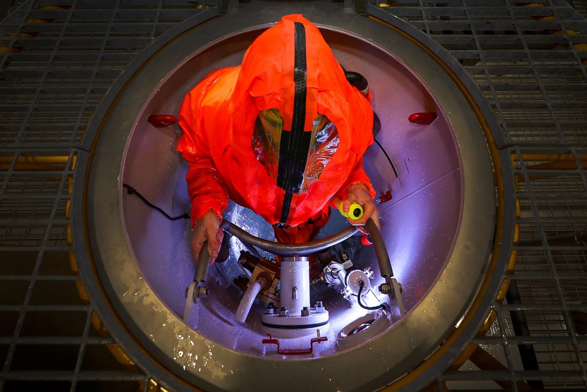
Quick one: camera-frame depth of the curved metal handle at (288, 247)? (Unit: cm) approximately 136.0 cm
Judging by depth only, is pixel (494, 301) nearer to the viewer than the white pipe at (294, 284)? yep
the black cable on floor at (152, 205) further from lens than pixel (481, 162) yep
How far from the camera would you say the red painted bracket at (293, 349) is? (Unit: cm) approximately 126.1 cm
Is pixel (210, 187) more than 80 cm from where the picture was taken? yep
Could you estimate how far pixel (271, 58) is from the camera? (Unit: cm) approximately 92.2 cm
